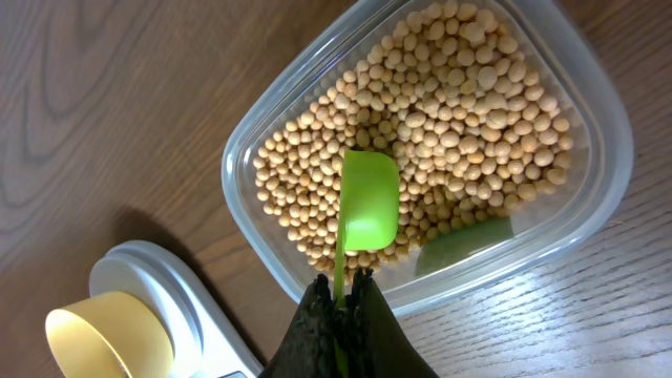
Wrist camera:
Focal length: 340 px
Query: Camera-to-green plastic measuring spoon near (370, 200) range (cm)? Number only.
Result: 13.2
Query: How much distance lies between the green plastic measuring spoon near (370, 200) and the point at (91, 158), point to point (cm)? Number only.
Result: 33.3
Query: Can you tell me which is farther away, the point at (20, 57) or the point at (664, 197)?
Result: point at (20, 57)
